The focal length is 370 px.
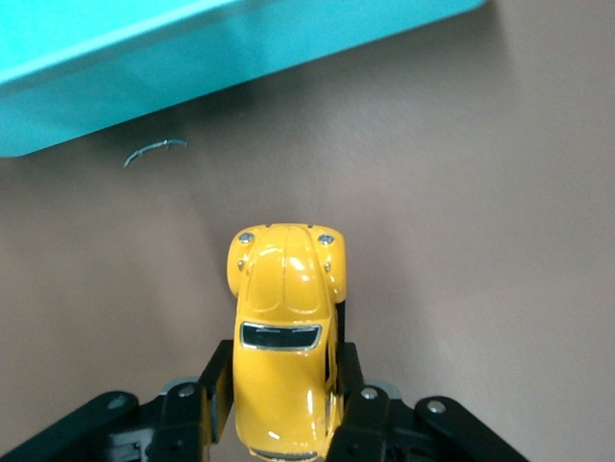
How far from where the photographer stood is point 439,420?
0.336 ft

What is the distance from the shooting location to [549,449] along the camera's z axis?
0.759 feet

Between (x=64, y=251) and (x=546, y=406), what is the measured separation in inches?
12.54

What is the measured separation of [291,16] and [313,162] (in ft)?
0.293

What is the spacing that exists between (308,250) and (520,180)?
0.145 metres

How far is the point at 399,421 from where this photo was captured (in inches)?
4.32

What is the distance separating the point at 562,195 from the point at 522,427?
5.70 inches

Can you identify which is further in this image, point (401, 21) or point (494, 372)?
point (494, 372)

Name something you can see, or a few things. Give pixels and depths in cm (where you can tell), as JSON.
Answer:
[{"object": "small bent wire scrap", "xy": [152, 146]}, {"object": "car", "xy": [284, 326], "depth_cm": 13.7}]

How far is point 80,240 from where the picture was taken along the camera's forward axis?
23.6 cm

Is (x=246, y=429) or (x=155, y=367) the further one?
(x=155, y=367)

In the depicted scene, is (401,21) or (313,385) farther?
(401,21)

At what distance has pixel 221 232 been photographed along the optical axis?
22.9cm

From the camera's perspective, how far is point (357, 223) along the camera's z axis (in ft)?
0.730

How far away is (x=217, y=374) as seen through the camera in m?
0.131

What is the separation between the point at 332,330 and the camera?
5.61 inches

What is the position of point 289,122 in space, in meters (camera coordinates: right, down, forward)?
(-0.012, -0.066, 0.218)

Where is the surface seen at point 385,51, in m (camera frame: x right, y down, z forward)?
(0.043, -0.104, 0.210)
